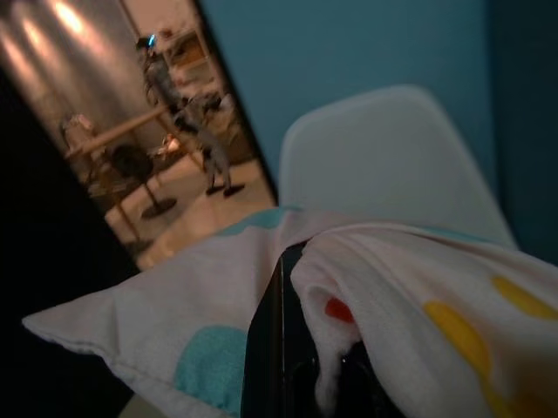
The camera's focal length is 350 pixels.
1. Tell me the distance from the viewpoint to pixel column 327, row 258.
Approximately 78 millimeters.
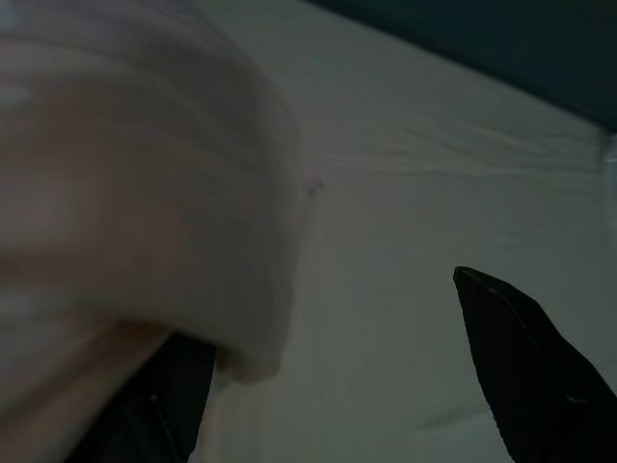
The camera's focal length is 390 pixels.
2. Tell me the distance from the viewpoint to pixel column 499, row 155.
Approximately 451 millimeters.
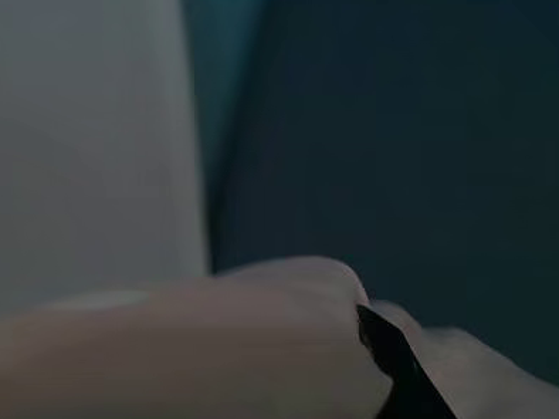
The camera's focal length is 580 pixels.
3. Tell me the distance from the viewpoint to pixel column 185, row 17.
Approximately 358 millimeters.
